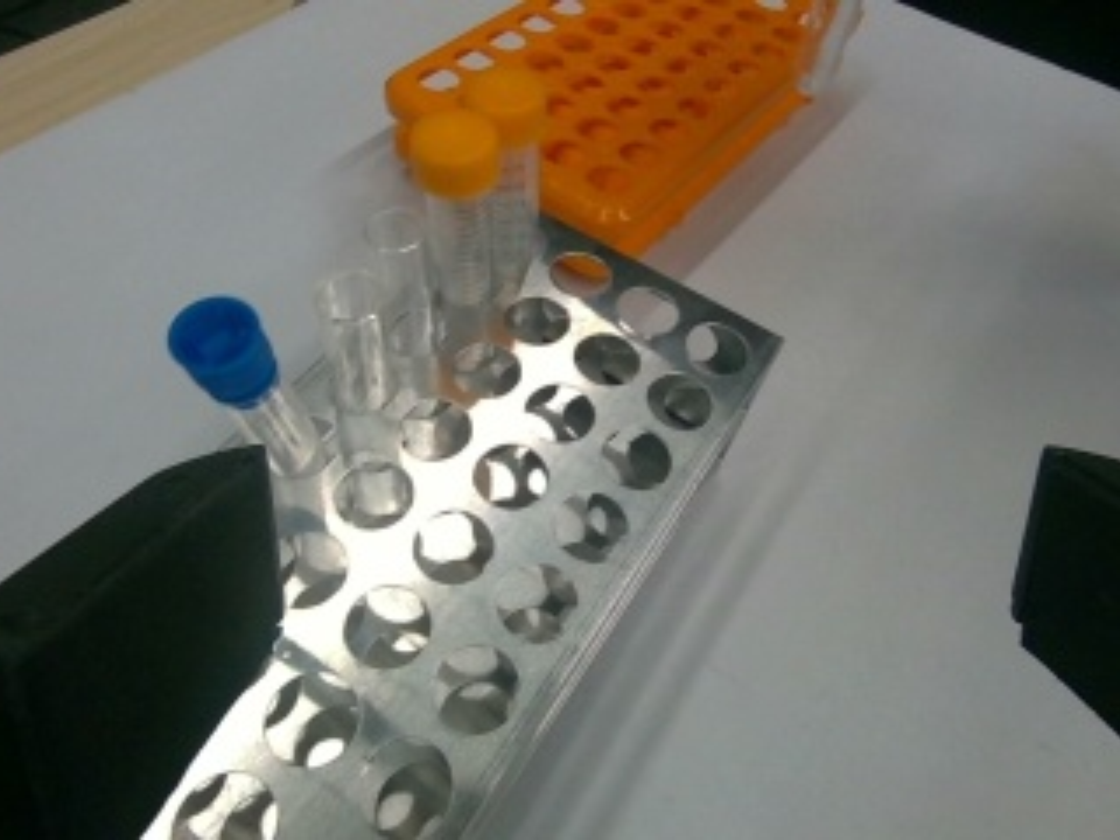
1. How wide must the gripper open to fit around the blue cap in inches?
0.5
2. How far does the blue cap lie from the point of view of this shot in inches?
5.4
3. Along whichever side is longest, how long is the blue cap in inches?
0.8
